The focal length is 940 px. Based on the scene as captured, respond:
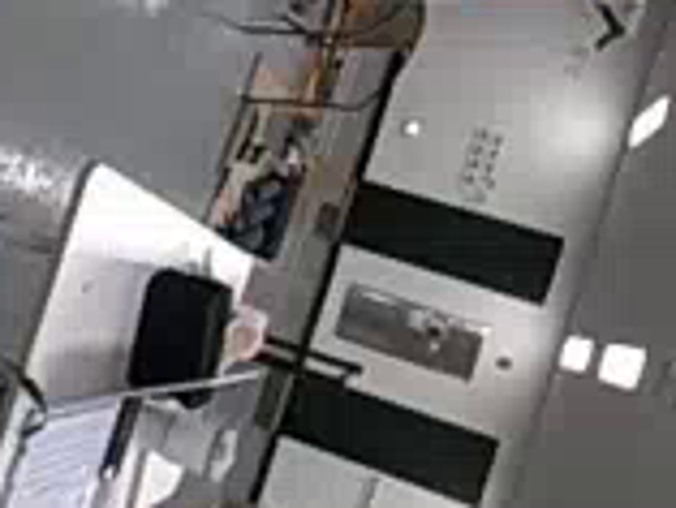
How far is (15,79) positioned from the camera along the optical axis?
235.4 centimetres

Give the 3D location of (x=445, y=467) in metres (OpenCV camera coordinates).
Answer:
(1.002, 2.085, 9.546)

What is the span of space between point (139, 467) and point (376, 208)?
7.85 m

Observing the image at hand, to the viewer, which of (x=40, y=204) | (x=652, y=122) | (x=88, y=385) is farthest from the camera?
(x=652, y=122)

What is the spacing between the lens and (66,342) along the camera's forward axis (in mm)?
1201

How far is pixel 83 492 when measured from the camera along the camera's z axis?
1.46 meters

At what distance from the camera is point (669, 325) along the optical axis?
6582 millimetres

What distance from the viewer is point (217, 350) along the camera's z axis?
153.2 cm

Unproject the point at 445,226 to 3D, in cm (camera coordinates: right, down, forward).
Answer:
(100.9, -28.4, 951.1)

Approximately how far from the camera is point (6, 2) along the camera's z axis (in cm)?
217.7

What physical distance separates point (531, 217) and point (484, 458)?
2387 mm

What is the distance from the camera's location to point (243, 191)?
5.12 metres

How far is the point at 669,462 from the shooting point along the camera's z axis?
572.3cm

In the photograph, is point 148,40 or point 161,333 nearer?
point 161,333

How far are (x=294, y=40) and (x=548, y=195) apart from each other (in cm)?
471.9

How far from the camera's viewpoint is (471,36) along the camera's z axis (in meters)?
9.39

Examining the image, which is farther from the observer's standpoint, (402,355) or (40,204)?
(402,355)

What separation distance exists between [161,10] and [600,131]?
270.34 inches

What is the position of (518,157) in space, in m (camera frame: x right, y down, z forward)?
(1.686, -0.944, 9.395)

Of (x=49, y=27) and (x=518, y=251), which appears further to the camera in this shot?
(x=518, y=251)

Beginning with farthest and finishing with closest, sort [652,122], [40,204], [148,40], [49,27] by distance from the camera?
[652,122] → [148,40] → [40,204] → [49,27]

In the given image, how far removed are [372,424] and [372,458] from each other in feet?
1.12

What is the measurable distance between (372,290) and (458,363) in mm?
1089
